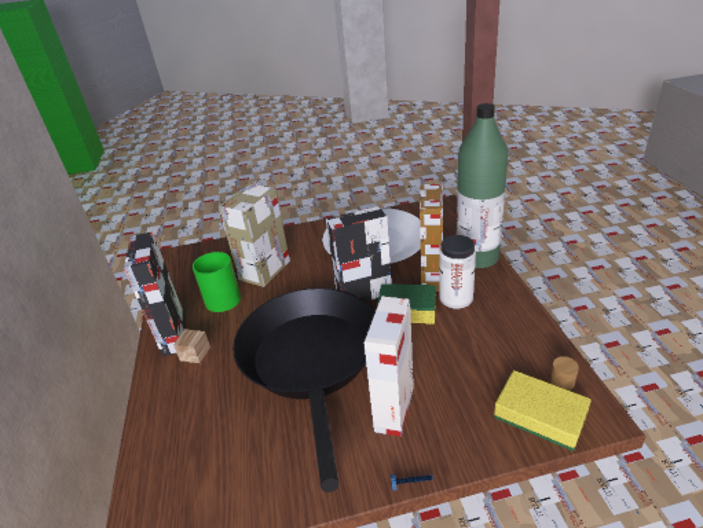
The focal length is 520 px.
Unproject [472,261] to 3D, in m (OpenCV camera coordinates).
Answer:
(0.205, -0.004, 0.879)

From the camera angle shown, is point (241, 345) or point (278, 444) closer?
point (278, 444)

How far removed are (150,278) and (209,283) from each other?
146mm

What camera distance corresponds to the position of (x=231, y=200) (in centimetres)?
98.2

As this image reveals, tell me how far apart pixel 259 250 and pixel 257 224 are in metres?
0.053

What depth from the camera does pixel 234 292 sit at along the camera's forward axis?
99.3 centimetres

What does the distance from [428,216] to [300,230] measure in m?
0.404

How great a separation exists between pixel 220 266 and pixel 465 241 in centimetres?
46.6

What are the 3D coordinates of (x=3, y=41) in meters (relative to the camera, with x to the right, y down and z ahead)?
(-0.590, -0.377, 0.911)

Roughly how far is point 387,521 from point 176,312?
2.512 ft

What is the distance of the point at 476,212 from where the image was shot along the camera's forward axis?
0.953 metres

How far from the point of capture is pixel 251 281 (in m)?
1.051

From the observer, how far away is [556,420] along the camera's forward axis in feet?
2.271

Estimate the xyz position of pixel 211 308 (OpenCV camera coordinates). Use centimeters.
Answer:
(-26.4, 8.4, 99.5)

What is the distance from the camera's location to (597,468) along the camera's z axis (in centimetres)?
133.6

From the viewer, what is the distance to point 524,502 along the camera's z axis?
4.215 ft

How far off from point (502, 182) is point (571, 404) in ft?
1.337

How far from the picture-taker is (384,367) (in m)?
0.656

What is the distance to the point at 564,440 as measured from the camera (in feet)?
2.243
